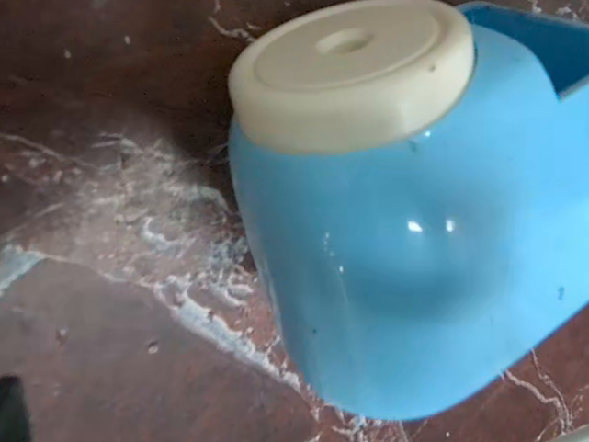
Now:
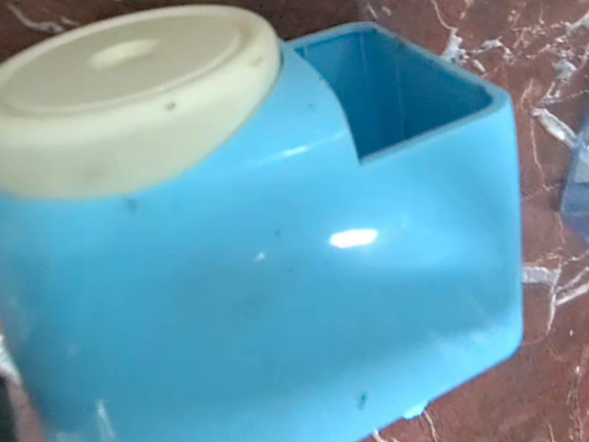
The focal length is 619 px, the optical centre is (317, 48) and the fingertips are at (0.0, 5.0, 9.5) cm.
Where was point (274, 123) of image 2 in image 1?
[496, 74]
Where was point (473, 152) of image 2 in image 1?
out of view
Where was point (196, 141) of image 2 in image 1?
[449, 93]
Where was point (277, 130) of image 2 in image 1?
[500, 78]
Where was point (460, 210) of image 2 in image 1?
out of view
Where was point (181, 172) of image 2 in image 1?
[440, 118]
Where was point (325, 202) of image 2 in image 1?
[538, 133]
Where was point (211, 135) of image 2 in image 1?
[456, 88]
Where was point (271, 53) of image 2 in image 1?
[465, 25]
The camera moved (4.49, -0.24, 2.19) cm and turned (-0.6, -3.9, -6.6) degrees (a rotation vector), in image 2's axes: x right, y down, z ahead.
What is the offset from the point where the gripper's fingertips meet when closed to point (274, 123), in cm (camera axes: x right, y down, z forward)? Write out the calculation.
Match in image 1: (496, 74)
Lens distortion: small
With the camera's turn undone = (496, 74) rotated by (0.6, 3.9, 6.6) degrees = (539, 91)
Parallax in x = 539 - 274 = 265 px
Pixels from centre = 539 - 317 = 222 px
Depth = (focal length * move right - pixels from centre * move ahead) / parallax = (619 * 4.49 - 222 * 2.19) / 265 = (2779.31 - 486.18) / 265 = 2293.13 / 265 = 8.7 cm
Right of the camera = (x - centre x) * depth / focal length = (274 - 317) * 8.7 / 619 = -0.6 cm
Down from the camera = (y - centre y) * depth / focal length = (123 - 48) * 8.7 / 619 = 1.1 cm
Offset = (right, down, depth) - fingertips = (-0.6, 1.1, 8.7) - (0.0, 5.0, 9.5) = (-0.6, -3.9, -0.8) cm
Between the fingers? no
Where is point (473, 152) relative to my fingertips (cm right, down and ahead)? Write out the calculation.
Match in image 1: out of view, so can't triangulate
Depth ≈ 9.7 cm
Right of the camera = (x - centre x) * depth / focal length = (473 - 317) * 9.7 / 619 = 2.4 cm
Down from the camera = (y - centre y) * depth / focal length = (152 - 48) * 9.7 / 619 = 1.6 cm
Offset = (right, down, depth) - fingertips = (2.4, 1.6, 9.7) - (0.0, 5.0, 9.5) = (2.4, -3.4, 0.2) cm
Between the fingers? no
